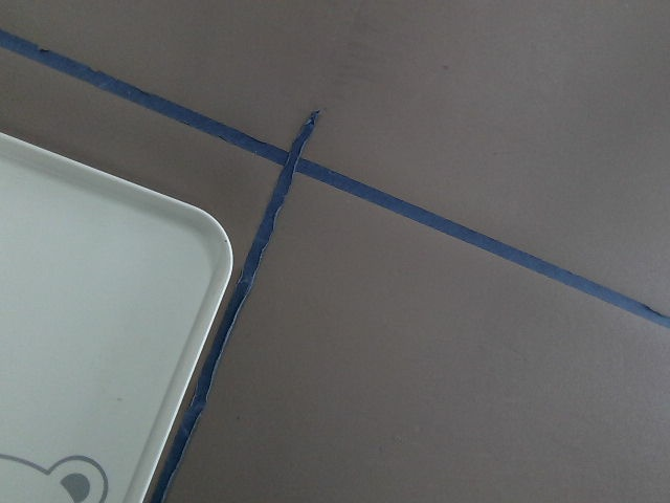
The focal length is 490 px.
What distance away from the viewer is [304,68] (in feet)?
1.089

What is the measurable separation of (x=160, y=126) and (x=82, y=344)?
14.1cm

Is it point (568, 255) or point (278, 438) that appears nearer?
point (278, 438)

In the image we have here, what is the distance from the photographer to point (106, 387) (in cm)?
28.5

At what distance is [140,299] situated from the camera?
0.293m

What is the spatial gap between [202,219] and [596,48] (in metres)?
0.333

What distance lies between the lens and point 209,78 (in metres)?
0.318

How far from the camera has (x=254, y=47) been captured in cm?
32.6

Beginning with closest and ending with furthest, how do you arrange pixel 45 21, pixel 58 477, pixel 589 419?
pixel 58 477 → pixel 45 21 → pixel 589 419

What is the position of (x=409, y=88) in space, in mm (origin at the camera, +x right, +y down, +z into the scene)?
(53, -118, 347)

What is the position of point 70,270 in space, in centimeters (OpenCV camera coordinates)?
(-15.6, 1.0, 28.7)

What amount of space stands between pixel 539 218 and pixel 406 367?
149 millimetres

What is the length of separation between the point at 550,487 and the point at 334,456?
0.159 m

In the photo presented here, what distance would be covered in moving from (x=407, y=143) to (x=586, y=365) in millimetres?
209

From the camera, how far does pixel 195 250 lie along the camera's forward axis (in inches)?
11.89

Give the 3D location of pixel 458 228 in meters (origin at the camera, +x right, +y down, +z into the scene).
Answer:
(0.087, -0.018, 0.346)

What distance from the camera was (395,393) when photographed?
0.325 metres

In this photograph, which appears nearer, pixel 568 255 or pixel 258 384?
pixel 258 384

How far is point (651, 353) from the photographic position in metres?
0.371

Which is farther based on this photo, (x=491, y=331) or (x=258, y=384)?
(x=491, y=331)

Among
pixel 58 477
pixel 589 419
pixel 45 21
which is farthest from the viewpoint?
pixel 589 419

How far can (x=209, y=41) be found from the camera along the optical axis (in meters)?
0.320

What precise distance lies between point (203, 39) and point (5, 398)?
0.248 m
